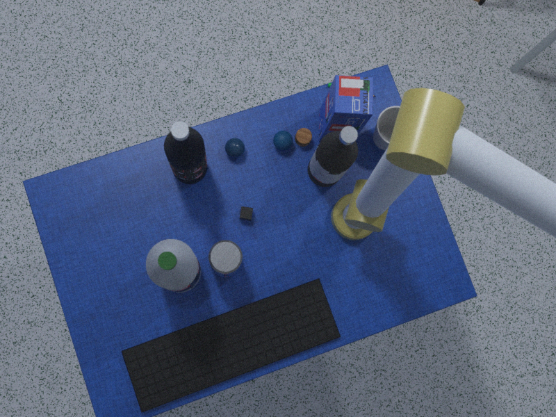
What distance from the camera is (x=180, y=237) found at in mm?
1427

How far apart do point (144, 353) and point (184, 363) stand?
83 mm

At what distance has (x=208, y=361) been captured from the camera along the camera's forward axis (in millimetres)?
1380

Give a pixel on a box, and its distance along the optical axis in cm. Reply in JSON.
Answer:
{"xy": [347, 104], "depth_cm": 126.3}

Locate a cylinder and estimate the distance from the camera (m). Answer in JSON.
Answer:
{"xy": [303, 137], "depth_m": 1.452}

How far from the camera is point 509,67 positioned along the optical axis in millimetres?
2404

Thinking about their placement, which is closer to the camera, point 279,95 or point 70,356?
point 70,356

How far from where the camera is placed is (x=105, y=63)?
2.298 meters

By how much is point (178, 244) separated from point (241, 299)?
0.943 ft

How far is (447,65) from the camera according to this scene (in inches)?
94.00

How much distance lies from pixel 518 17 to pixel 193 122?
1.232 m

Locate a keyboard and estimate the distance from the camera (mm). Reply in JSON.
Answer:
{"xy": [230, 345], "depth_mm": 1388}

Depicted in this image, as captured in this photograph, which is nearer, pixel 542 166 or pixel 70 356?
pixel 70 356

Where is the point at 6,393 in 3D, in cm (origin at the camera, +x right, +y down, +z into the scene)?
(-85.2, 57.9, 211.5)

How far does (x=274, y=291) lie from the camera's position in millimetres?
1425

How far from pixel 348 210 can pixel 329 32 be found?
1.255 metres

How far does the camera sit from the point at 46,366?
2136mm

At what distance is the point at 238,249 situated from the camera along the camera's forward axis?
1.310 m

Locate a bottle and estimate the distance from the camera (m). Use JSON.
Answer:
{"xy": [173, 265], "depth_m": 1.109}

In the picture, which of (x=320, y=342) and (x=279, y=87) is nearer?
(x=320, y=342)

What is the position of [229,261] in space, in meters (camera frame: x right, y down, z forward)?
(-0.094, 0.103, 1.306)
